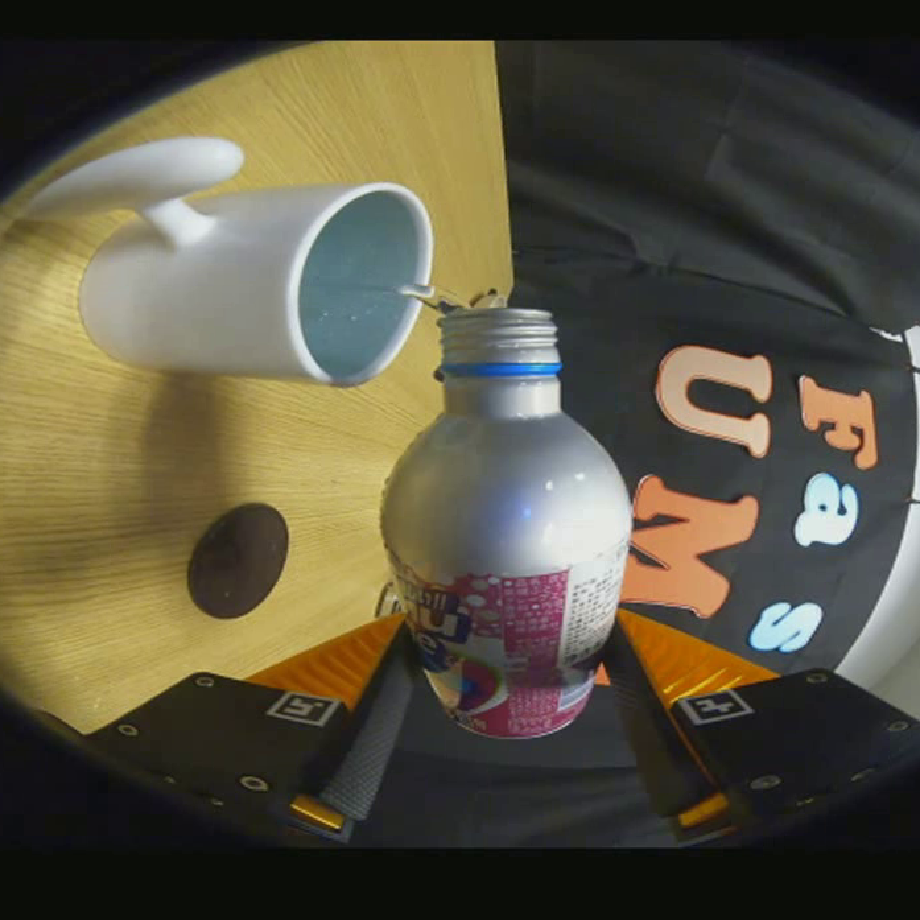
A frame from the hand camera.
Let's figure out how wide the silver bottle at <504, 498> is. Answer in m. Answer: about 0.061 m
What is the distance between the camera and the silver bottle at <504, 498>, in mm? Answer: about 88 mm
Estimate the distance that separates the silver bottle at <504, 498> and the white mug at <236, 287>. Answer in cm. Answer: about 7.7 cm
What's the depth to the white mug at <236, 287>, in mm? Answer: about 68 mm
